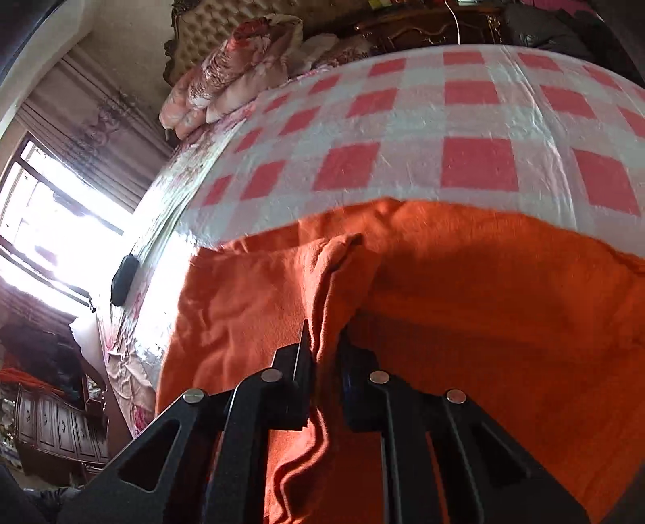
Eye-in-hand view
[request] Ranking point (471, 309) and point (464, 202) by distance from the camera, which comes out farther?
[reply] Point (464, 202)
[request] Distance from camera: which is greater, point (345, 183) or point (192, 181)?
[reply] Point (192, 181)
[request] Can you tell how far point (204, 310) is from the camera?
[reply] 198 millimeters
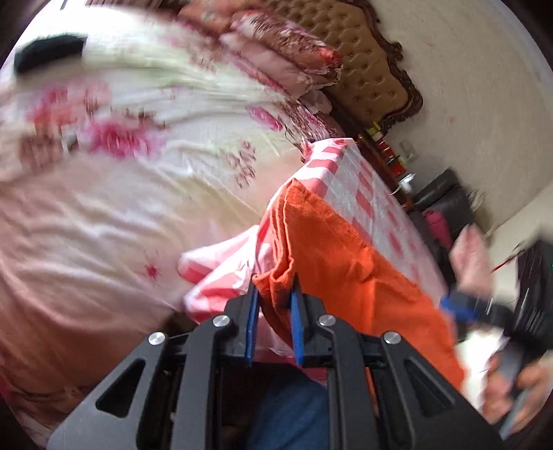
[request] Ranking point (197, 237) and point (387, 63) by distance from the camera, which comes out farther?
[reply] Point (387, 63)
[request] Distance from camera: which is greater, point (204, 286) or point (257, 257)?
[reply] Point (204, 286)
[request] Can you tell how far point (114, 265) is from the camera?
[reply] 186 millimeters
